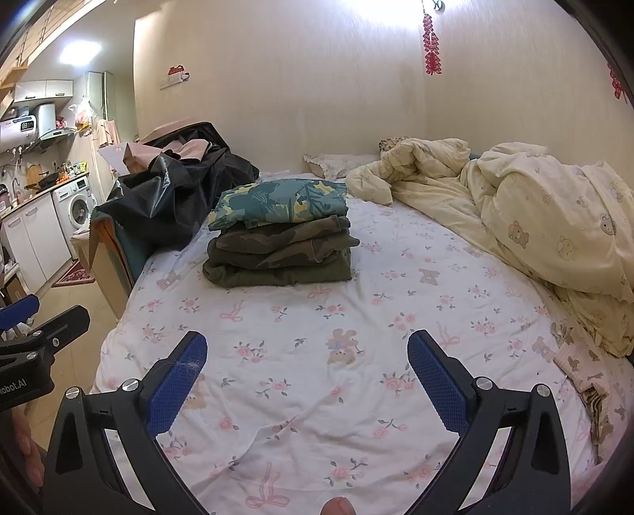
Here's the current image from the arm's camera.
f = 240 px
Check the photo: how much farther is the point at <383, 283> than the floral bed sheet at pixel <317, 316>? Looks like 7.4 centimeters.
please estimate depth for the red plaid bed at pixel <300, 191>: I can't spot any red plaid bed.
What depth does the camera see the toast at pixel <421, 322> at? No toast in view, so I can't say.
Of the two, the point at <348, 447> and the point at <136, 271>, which is closest to the camera? The point at <348, 447> is closest.
